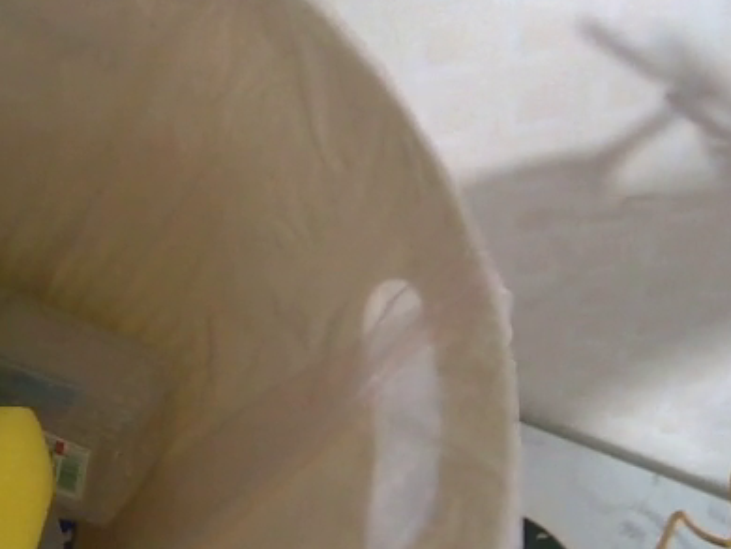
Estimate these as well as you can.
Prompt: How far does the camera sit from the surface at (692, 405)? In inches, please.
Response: 25.7 in

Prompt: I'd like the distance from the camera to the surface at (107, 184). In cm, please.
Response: 28.8 cm

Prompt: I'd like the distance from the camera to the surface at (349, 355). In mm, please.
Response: 245 mm

